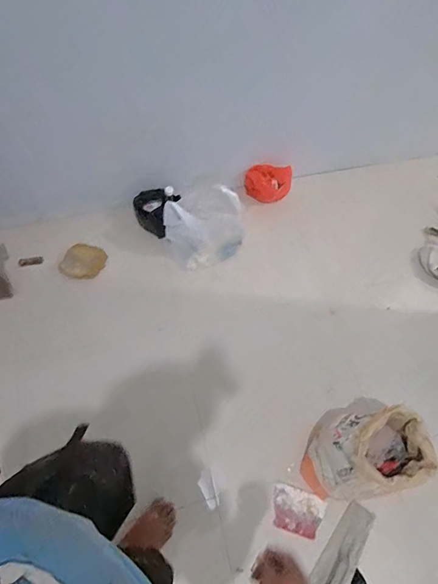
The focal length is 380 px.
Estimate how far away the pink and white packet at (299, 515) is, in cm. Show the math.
Edges: (272, 496), (324, 516)
Physical span ~ 18.2 cm
Span in the image = sqrt((324 - 272)**2 + (516 - 496)**2) = 56 px
Distance from the camera = focal length * physical span / span in the image = 380 * 18.2 / 56 = 123.5 cm
